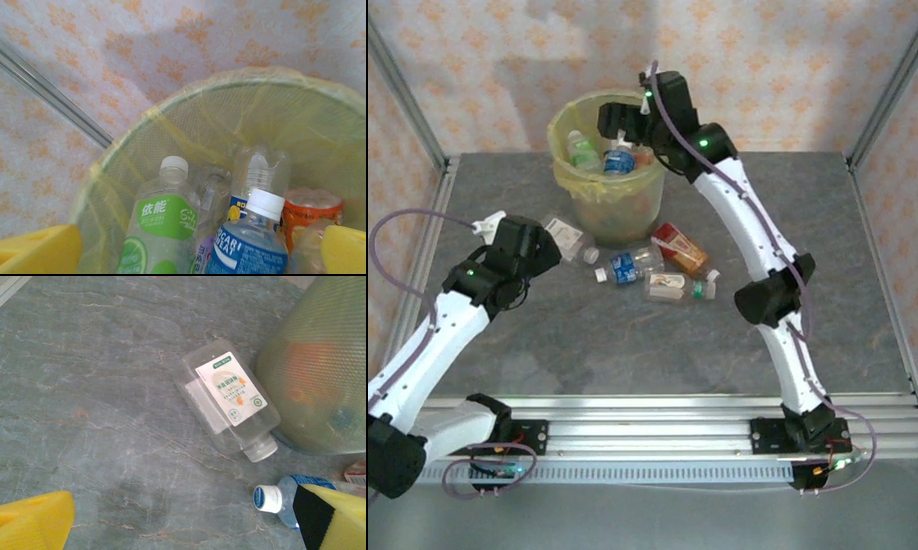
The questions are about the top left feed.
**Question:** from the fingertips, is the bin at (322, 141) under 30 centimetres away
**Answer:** yes

